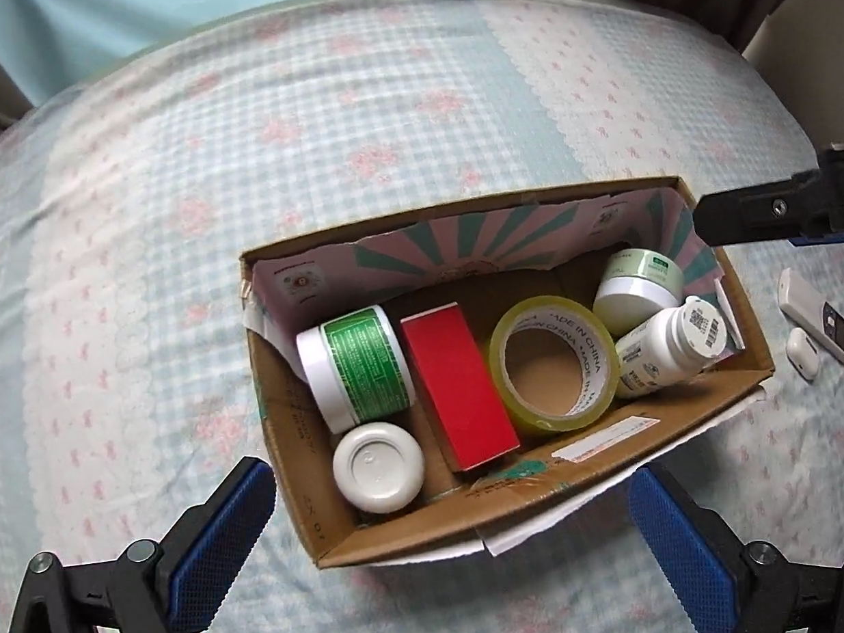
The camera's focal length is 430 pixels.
Q: To put the earbud case at column 803, row 353 where the red carton at column 458, row 397 is, should it go right or left in the photo?
A: left
Q: Compared with the tape roll at column 553, row 366, which side is the white-lidded jar at column 379, row 469 on in the image, left or right?
A: left
Q: which way must the white bottle at column 670, row 349 travel sideways to end up centred in the photo?
A: left
Q: Is the white remote at column 817, row 315 to the right of the pale green jar at column 639, row 281 or to the left of it, in the image?
A: right
Q: right or left: where does the pale green jar at column 639, row 281 have to go to get to the green-labelled jar at column 359, row 366?
A: left
